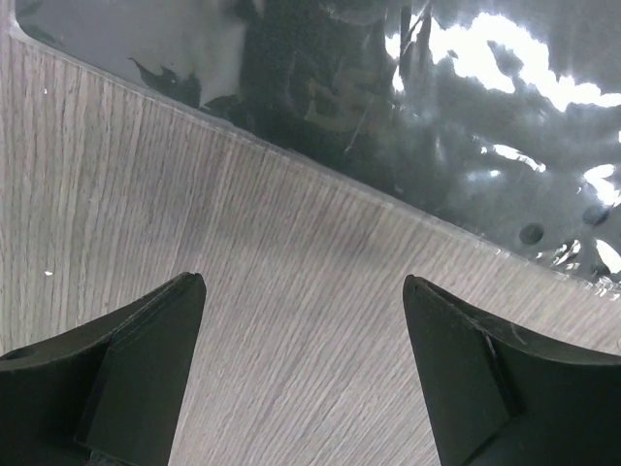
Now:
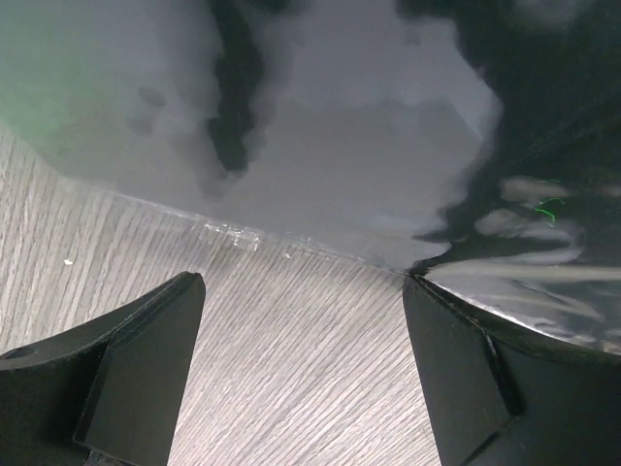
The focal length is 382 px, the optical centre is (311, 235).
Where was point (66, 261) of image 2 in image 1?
[46, 272]
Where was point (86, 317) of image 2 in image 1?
[77, 323]
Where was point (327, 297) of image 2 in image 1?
[292, 265]
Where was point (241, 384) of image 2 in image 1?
[233, 365]
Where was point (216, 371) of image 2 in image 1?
[207, 356]
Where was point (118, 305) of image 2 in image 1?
[103, 306]
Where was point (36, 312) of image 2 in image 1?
[30, 326]
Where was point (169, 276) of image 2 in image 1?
[142, 270]
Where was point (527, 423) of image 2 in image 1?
on the gripper
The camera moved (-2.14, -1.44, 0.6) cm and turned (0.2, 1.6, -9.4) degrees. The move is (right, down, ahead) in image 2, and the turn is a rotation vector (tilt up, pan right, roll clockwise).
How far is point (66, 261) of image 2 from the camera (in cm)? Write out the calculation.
Match in image 1: (46, 272)
Lens distortion: small
Corrected for the turn = (46, 272) rotated by (-0.2, -1.6, 9.4) degrees = (27, 229)
Parallax in x = 27 − 66 = -39 px
Pixels from centre = 27 − 311 = -284 px
Depth = (focal length × move right − pixels from centre × move ahead) ÷ parallax = (382 × (-2.14) − (-284) × 0.6) ÷ (-39) = (-817.48 − (-170.4)) ÷ (-39) = -647.08 ÷ (-39) = 16.6 cm
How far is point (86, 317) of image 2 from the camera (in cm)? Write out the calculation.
Match in image 1: (77, 323)
Lens distortion: small
Corrected for the turn = (77, 323) rotated by (-0.2, -1.6, 9.4) degrees = (50, 285)
Parallax in x = 50 − 86 = -36 px
Pixels from centre = 50 − 311 = -261 px
Depth = (focal length × move right − pixels from centre × move ahead) ÷ parallax = (382 × (-2.14) − (-261) × 0.6) ÷ (-36) = (-817.48 − (-156.6)) ÷ (-36) = -660.88 ÷ (-36) = 18.4 cm
